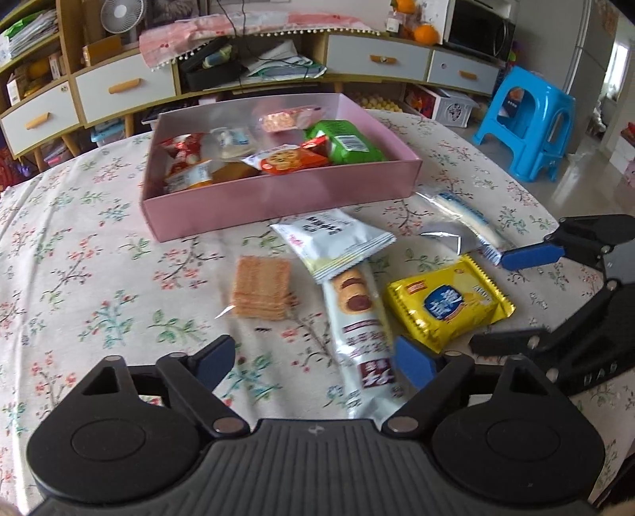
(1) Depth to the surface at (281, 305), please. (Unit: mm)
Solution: 178 mm.
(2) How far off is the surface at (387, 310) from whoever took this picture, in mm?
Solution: 198 mm.
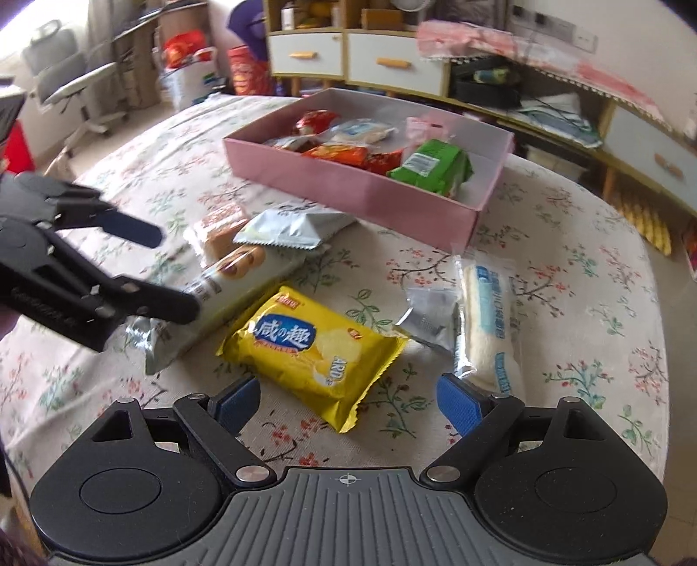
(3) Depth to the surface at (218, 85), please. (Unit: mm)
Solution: 1422 mm.
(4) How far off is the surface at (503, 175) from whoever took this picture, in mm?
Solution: 320 mm.
